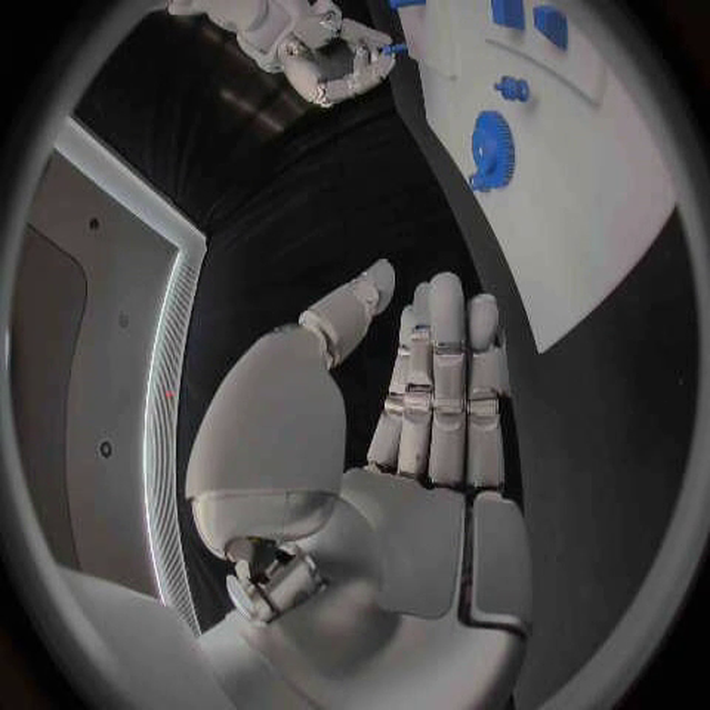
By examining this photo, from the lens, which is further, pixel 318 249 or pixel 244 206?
pixel 244 206

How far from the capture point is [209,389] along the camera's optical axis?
1.148 metres

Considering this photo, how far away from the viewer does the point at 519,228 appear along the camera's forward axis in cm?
13.7

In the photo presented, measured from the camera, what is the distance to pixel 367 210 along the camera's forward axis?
2.861ft

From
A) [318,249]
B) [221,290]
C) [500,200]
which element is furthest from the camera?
[221,290]

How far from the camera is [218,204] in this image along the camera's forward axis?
4.589ft

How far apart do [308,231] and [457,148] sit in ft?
3.092

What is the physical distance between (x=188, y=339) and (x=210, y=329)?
1.466 feet

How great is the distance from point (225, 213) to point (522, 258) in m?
2.183

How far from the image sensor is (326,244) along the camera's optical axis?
931mm

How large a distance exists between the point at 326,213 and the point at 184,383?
5.217ft

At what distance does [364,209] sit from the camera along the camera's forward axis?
34.69 inches

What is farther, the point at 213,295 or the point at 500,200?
the point at 213,295

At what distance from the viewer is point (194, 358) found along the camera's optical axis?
4.287 feet

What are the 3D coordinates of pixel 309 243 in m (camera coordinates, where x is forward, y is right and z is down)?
(0.978, -0.251, -0.470)

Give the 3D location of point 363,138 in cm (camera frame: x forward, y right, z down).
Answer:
(99.1, 3.4, -109.7)

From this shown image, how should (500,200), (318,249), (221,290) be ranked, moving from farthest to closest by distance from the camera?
(221,290) → (318,249) → (500,200)

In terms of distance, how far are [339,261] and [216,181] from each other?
4.772 ft

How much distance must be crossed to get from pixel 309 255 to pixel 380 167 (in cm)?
54.1

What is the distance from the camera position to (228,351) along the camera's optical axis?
111.1 centimetres

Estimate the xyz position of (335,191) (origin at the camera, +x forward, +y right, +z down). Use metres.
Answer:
(0.982, -0.127, -0.733)

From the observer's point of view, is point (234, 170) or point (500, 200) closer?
point (500, 200)

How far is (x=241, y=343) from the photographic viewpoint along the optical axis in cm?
106.1
